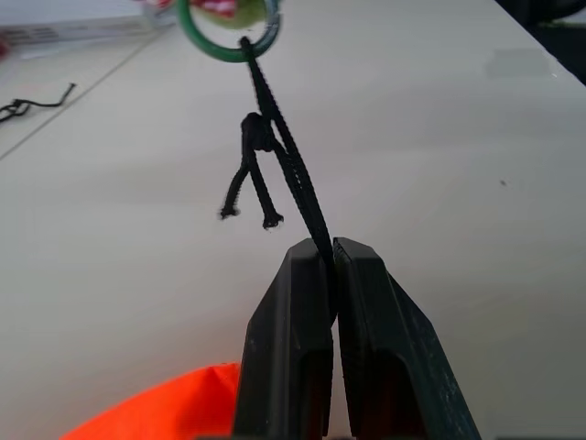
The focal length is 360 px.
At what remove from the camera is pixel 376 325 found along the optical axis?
0.208 feet

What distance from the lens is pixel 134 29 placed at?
427 millimetres

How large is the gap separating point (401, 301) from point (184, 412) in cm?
7.0

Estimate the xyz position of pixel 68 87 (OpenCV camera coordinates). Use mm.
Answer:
(-202, -123, 325)

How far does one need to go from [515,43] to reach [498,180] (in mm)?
220

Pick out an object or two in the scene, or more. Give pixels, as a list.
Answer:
- dark drawstring (290, 170)

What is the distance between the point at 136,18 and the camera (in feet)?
1.359

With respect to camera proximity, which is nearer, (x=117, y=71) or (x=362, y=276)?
(x=362, y=276)

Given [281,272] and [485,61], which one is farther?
[485,61]

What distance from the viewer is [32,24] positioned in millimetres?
414

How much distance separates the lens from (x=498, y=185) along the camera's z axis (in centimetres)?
17.7

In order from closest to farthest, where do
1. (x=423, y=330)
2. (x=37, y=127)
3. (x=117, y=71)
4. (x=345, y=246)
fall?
(x=423, y=330) < (x=345, y=246) < (x=37, y=127) < (x=117, y=71)

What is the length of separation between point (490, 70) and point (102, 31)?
1.392ft

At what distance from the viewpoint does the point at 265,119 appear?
104 mm

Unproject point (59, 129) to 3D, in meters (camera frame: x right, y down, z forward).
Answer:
(-0.170, -0.069, 0.265)

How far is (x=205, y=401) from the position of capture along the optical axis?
0.338ft

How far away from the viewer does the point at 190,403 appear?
0.102m
